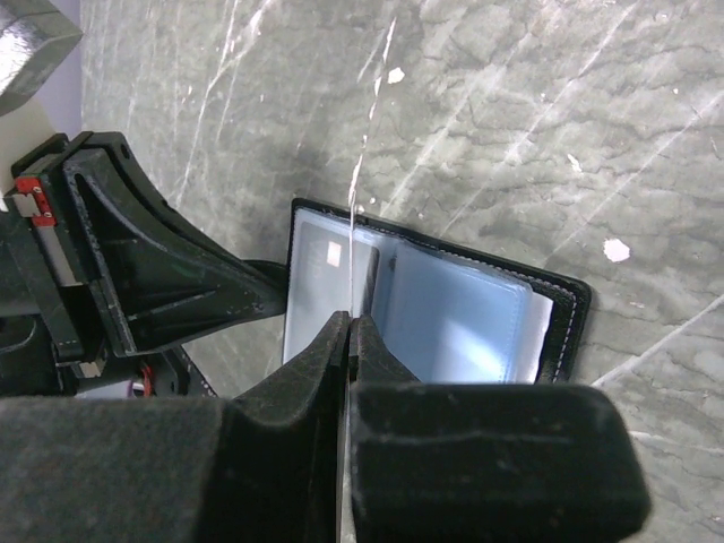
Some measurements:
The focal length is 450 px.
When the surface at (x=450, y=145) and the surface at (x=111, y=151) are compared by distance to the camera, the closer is the surface at (x=450, y=145).
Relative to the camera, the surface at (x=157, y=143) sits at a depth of 38.1 cm.
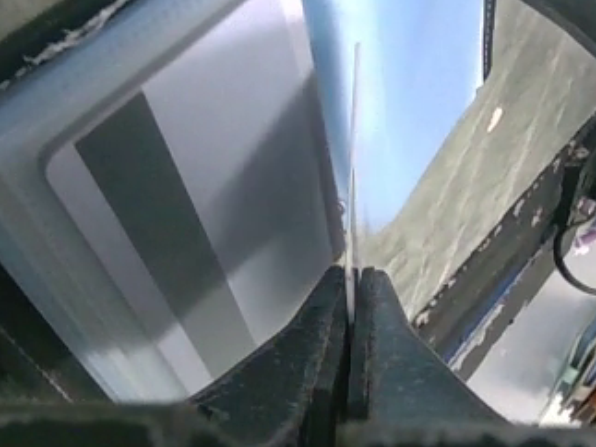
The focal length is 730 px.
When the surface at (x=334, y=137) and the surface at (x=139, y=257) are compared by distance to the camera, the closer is the surface at (x=139, y=257).
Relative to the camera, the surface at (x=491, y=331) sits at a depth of 38.5 cm.
